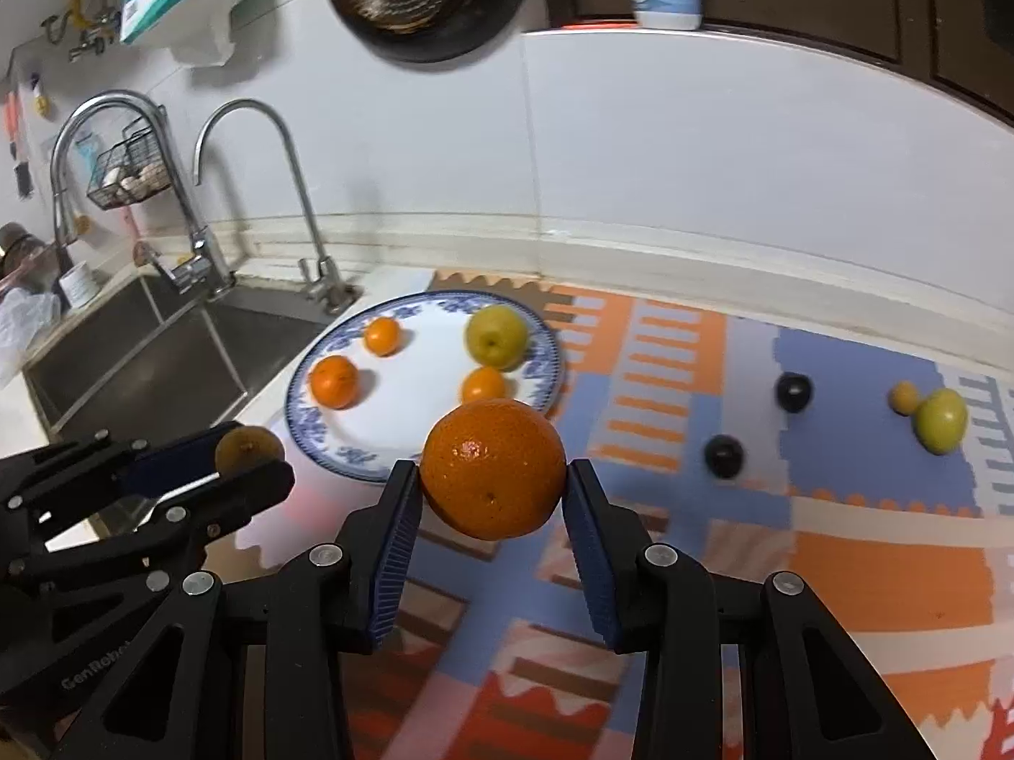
### Hit the tap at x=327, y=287 sideways toward the nearest side edge of the frame. Which way is that, right or left?
left

### If the photo were cut vertically halfway between the green fruit at x=494, y=332 and the tap, would the green fruit at x=494, y=332 be on the left or right piece?
right

### To bring the camera into contact with one of the green fruit at x=494, y=332 or the tap, which needs less travel?
the green fruit

### Is the claim 'the orange at x=494, y=455 is nearer the camera than the tap' true?
yes

### Advising a photographer using on-camera flash on two matching objects: which risks being overexposed, the green fruit at x=494, y=332 or the orange at x=494, y=455?
the orange

